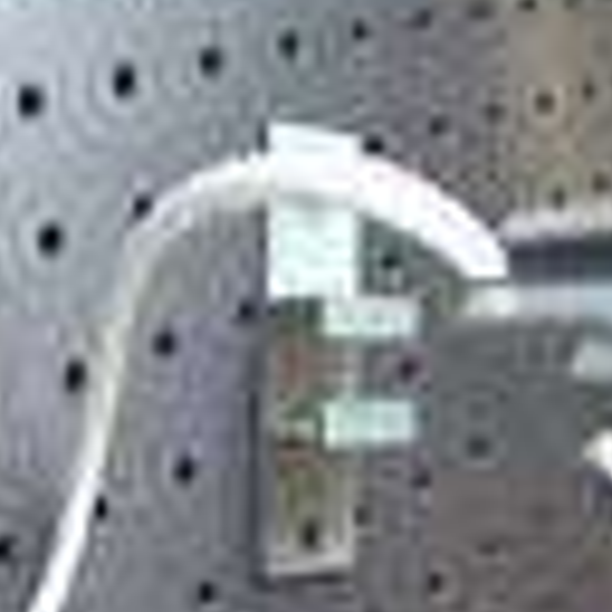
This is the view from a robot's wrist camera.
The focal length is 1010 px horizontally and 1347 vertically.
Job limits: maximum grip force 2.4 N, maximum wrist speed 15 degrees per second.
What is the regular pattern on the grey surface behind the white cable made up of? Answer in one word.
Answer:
Holes
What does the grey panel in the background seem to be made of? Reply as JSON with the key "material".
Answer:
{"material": "metal"}
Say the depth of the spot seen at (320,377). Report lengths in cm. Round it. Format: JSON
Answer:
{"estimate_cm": 26}
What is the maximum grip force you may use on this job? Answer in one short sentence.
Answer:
The maximum grip force is 2.4 N.
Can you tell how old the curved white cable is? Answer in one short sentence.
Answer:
No, I can't tell its age from the photo.
